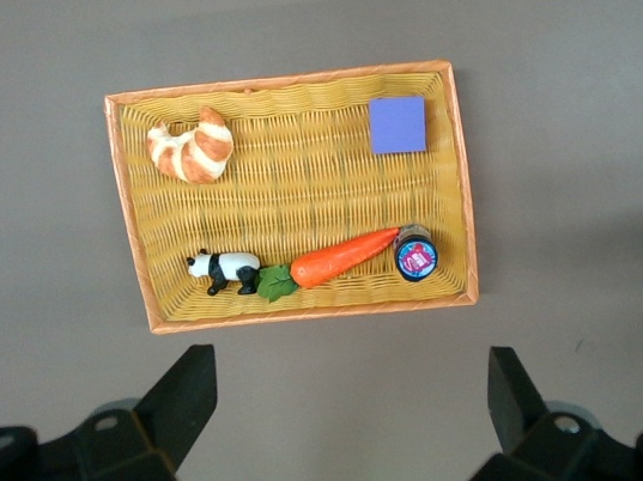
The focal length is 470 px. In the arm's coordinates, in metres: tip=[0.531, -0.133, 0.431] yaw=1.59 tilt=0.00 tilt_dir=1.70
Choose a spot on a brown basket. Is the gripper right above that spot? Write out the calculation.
Brown basket: pixel (303, 187)
Spot straight below the gripper: (371, 219)
Error right in the picture: about -0.085 m
Error up in the picture: about 0.042 m
Picture right, in the arm's axes = (cos(yaw), sin(yaw)) = (cos(1.59), sin(1.59)) = (-0.019, 1.000)
Picture up, in the arm's axes = (-sin(yaw), cos(yaw)) = (-1.000, -0.019)
Move = error right * picture right + error up * picture up = -0.085 * (-0.019, 1.000) + 0.042 * (-1.000, -0.019) = (-0.040, -0.086) m
Target = tip + move = (0.531, -0.133) + (-0.040, -0.086) = (0.491, -0.219) m
Length of the move = sqrt((-0.040)^2 + (-0.086)^2) = 0.095 m
Lined up (within 0.02 m)? 0.095 >= 0.02, so no
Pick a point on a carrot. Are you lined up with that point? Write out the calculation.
Carrot: pixel (314, 268)
Spot straight below the gripper: (371, 219)
Error right in the picture: about -0.070 m
Error up in the picture: about -0.055 m
Picture right, in the arm's axes = (cos(yaw), sin(yaw)) = (cos(1.59), sin(1.59)) = (-0.019, 1.000)
Picture up, in the arm's axes = (-sin(yaw), cos(yaw)) = (-1.000, -0.019)
Move = error right * picture right + error up * picture up = -0.070 * (-0.019, 1.000) + (-0.055) * (-1.000, -0.019) = (0.056, -0.069) m
Target = tip + move = (0.531, -0.133) + (0.056, -0.069) = (0.587, -0.202) m
Length of the move = sqrt(0.056^2 + (-0.069)^2) = 0.089 m
Lined up (within 0.02 m)? 0.089 >= 0.02, so no
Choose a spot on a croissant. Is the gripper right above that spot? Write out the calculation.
Croissant: pixel (194, 157)
Spot straight below the gripper: (371, 219)
Error right in the picture: about -0.201 m
Error up in the picture: about 0.082 m
Picture right, in the arm's axes = (cos(yaw), sin(yaw)) = (cos(1.59), sin(1.59)) = (-0.019, 1.000)
Picture up, in the arm's axes = (-sin(yaw), cos(yaw)) = (-1.000, -0.019)
Move = error right * picture right + error up * picture up = -0.201 * (-0.019, 1.000) + 0.082 * (-1.000, -0.019) = (-0.078, -0.203) m
Target = tip + move = (0.531, -0.133) + (-0.078, -0.203) = (0.453, -0.336) m
Length of the move = sqrt((-0.078)^2 + (-0.203)^2) = 0.217 m
Lined up (within 0.02 m)? 0.217 >= 0.02, so no
